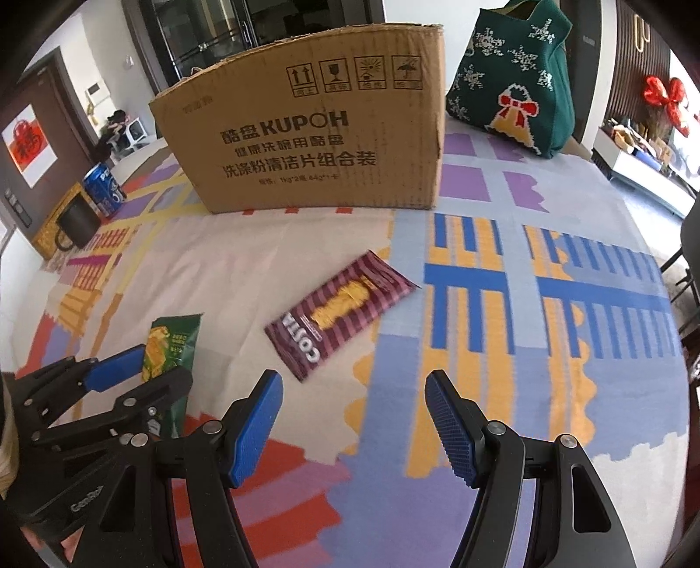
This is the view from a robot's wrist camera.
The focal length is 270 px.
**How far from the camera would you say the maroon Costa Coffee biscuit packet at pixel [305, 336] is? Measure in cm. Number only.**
15.9

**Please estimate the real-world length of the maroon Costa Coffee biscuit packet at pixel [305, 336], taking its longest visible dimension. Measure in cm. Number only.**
9.1

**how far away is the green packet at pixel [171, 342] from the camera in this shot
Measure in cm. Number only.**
13.8

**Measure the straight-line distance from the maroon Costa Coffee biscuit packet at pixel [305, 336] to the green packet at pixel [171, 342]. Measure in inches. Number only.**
3.4

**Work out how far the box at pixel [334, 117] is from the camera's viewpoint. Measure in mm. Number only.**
147

